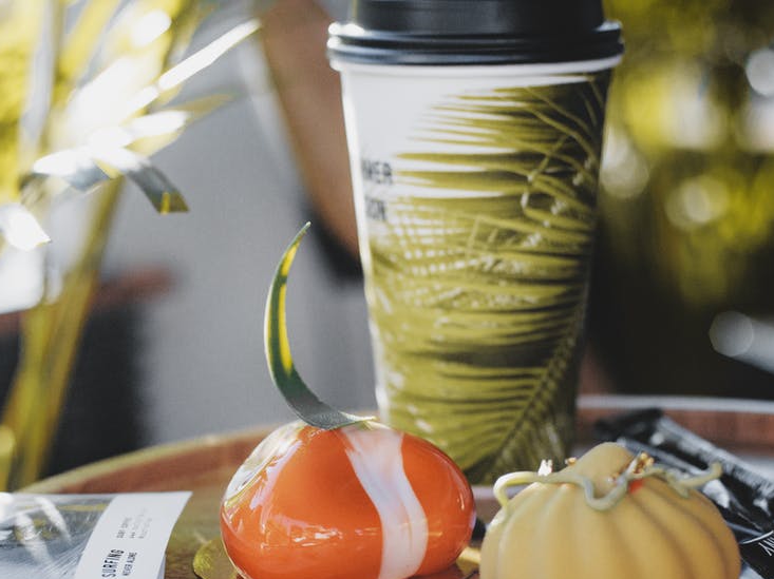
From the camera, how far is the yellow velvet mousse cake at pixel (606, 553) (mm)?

425 millimetres, roughly.

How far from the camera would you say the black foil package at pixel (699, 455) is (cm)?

Close to 54.0 centimetres.

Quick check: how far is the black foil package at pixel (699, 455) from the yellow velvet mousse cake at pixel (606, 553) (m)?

That's roughly 0.125 metres.

